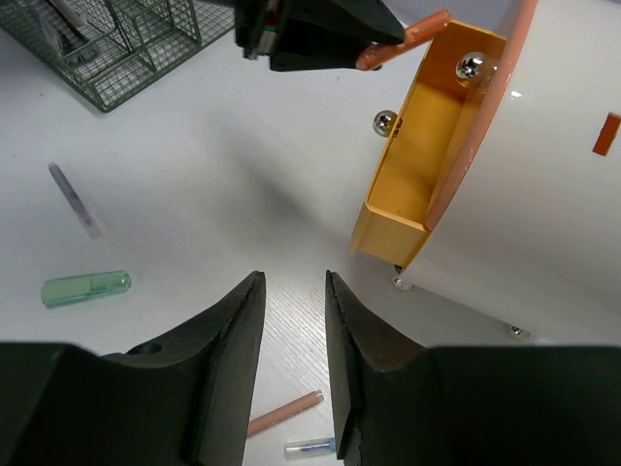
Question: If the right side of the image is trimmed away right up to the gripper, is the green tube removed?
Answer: no

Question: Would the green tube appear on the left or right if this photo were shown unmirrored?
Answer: left

